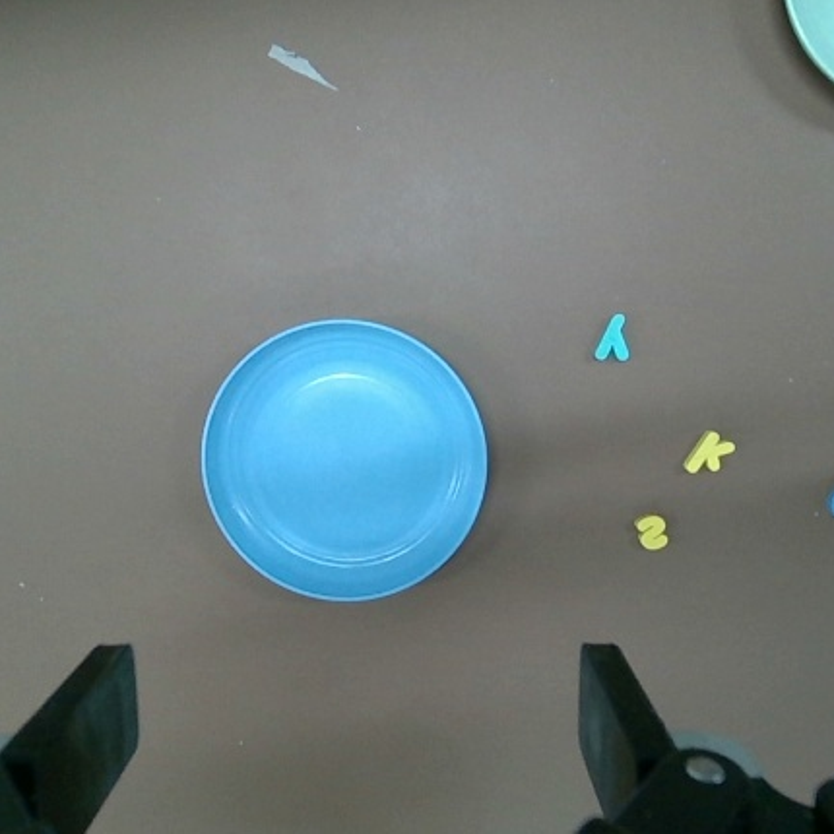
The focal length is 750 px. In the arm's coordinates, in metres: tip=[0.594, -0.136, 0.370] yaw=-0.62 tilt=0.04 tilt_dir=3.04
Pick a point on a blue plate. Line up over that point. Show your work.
Blue plate: pixel (344, 435)
Going straight down, the gripper lands at: (412, 408)
Offset right in the image: about -0.048 m
Offset up in the image: about -0.018 m
Image right, in the arm's axes = (cos(yaw), sin(yaw)) = (cos(-0.62), sin(-0.62)) = (0.814, -0.581)
Image up, in the arm's axes = (-sin(yaw), cos(yaw)) = (0.581, 0.814)
Move = offset right * image right + offset up * image up = -0.048 * (0.814, -0.581) + (-0.018) * (0.581, 0.814) = (-0.050, 0.013) m
New position = tip + move = (0.594, -0.136) + (-0.050, 0.013) = (0.544, -0.123) m
Distance to move = sqrt((-0.050)^2 + 0.013^2) = 0.052 m
Lined up to begin with (within 0.02 m)? 0.052 >= 0.02, so no
